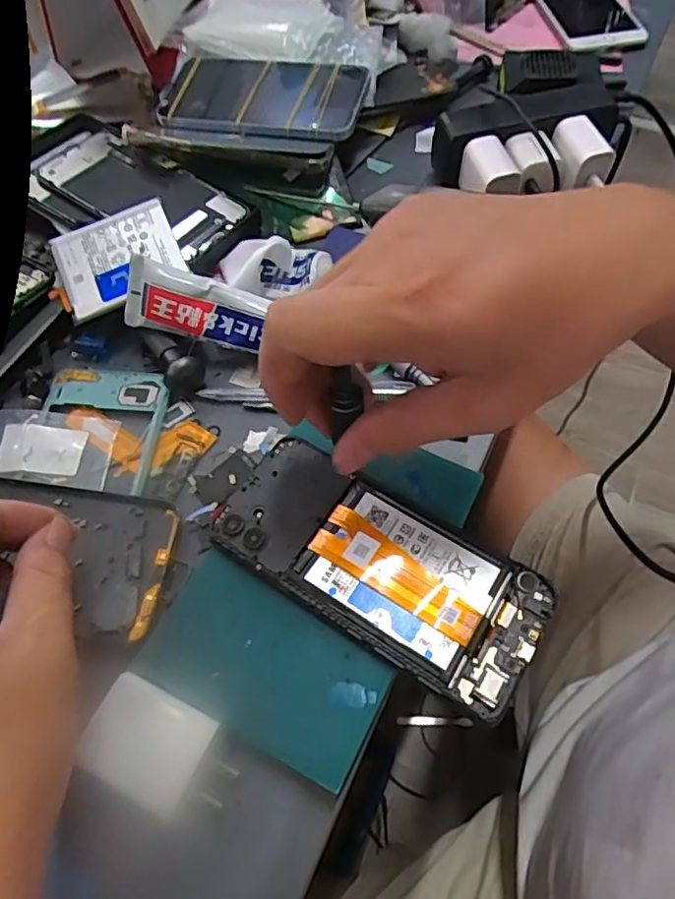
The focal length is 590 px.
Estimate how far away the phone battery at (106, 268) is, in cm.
37.1
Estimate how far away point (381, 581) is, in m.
0.278
